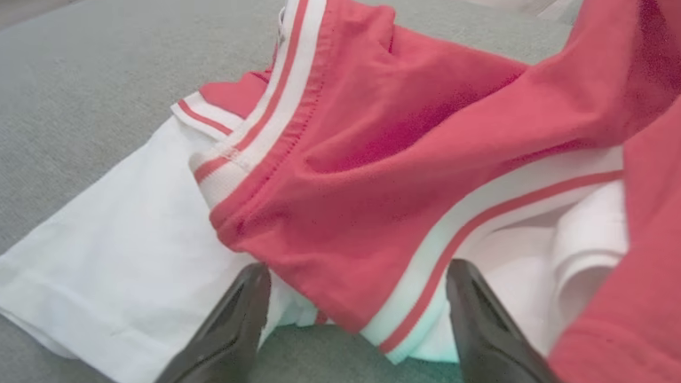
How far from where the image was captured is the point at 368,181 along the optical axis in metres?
0.129

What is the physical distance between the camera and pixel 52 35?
0.358m

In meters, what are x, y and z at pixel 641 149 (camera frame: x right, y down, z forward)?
(0.090, -0.013, 0.130)

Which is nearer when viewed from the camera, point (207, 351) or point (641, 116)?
point (207, 351)

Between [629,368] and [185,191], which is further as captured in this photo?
[185,191]

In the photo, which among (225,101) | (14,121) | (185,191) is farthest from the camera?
(14,121)

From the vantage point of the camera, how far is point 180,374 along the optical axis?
7.4cm

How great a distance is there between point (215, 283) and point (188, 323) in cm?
1.6

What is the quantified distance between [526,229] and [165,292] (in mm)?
125

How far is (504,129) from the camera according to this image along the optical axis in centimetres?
13.8

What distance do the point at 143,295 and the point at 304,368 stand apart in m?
0.065

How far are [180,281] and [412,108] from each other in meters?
0.100

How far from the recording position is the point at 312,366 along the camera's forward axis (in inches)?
5.11

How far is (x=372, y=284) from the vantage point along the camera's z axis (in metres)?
0.124

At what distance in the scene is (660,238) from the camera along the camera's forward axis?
0.099m

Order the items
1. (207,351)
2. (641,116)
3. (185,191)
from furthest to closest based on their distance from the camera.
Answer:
(185,191) → (641,116) → (207,351)

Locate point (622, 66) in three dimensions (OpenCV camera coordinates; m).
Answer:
(0.093, -0.041, 0.145)

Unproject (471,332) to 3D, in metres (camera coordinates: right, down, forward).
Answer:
(0.026, 0.028, 0.084)

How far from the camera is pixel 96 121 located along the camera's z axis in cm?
24.5

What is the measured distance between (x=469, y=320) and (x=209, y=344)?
0.169 feet

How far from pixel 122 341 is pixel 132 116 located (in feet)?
0.467

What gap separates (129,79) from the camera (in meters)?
0.278

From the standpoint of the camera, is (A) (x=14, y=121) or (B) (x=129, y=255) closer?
(B) (x=129, y=255)
